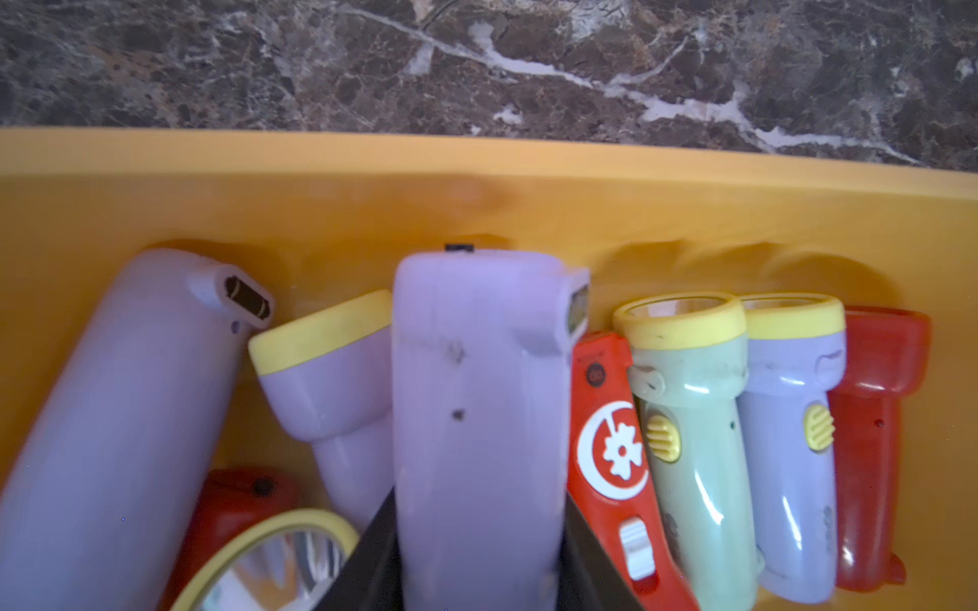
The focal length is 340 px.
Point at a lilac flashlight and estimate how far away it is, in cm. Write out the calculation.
Pixel: (476, 371)
Edges: (394, 428), (568, 433)
Apparent size = sqrt((568 - 394)^2 + (433 - 428)^2) = 174 px
Physical size: about 3.5 cm
Distance from the camera = focal length * physical size / apparent size = 340 * 3.5 / 174 = 6.8 cm
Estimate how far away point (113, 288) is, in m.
0.093
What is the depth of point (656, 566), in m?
0.119
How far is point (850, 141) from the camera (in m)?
0.186
